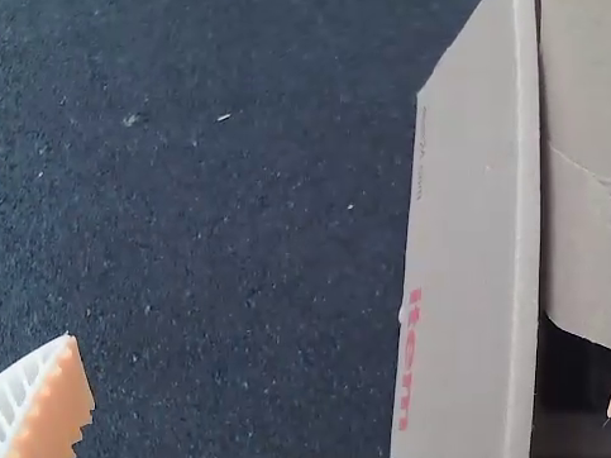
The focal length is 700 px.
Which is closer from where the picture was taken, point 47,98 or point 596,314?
point 596,314

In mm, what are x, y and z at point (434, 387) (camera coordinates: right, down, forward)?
(34, 43, 182)

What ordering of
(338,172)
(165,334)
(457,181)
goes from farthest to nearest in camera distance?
(338,172) → (165,334) → (457,181)

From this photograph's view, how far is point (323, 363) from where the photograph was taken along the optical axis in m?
0.22

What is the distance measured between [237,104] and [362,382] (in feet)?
0.33

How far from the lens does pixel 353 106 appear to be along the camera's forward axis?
9.44 inches

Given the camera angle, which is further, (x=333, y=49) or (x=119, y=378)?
(x=333, y=49)

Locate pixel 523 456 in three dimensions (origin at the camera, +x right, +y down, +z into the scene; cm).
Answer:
(4.5, 4.8, 13.5)

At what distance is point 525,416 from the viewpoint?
13.6 centimetres

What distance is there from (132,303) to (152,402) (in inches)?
1.25

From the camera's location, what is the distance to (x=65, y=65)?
0.748ft

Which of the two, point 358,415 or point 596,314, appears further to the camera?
point 358,415

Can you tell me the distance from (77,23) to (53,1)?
0.02 meters

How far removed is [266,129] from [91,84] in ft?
0.21

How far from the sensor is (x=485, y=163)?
16.7cm

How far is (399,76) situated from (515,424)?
0.15 m

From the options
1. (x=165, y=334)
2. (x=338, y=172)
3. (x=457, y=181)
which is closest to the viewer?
(x=457, y=181)

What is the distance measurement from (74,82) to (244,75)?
61 mm

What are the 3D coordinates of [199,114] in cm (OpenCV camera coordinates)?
(-3.6, -3.9, 23.1)

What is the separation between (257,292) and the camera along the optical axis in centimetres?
21.9

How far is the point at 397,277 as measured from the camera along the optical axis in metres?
0.23

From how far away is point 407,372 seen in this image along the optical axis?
20.6 cm

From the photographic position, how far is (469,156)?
178 mm
